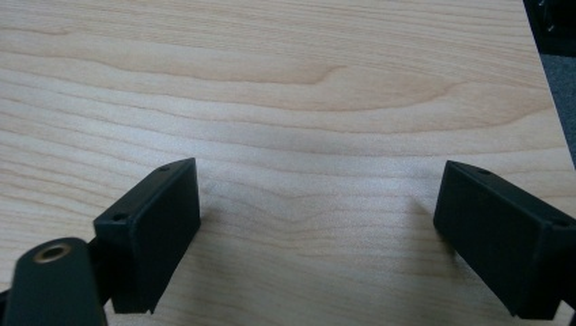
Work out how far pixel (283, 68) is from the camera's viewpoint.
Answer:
Approximately 6.3 in.
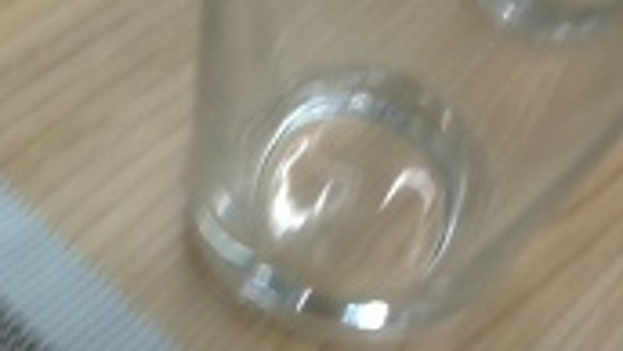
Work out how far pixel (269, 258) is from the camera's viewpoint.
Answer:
Approximately 5.4 in.
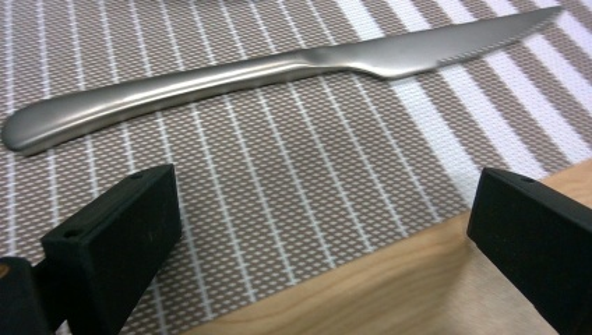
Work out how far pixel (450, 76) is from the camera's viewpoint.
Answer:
Approximately 4.8 in.
